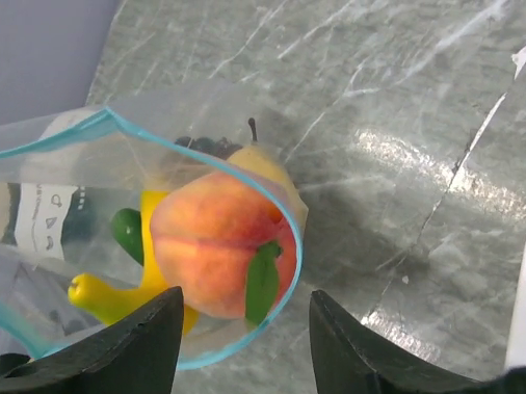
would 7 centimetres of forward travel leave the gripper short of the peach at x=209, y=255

No

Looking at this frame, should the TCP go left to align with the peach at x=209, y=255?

Yes

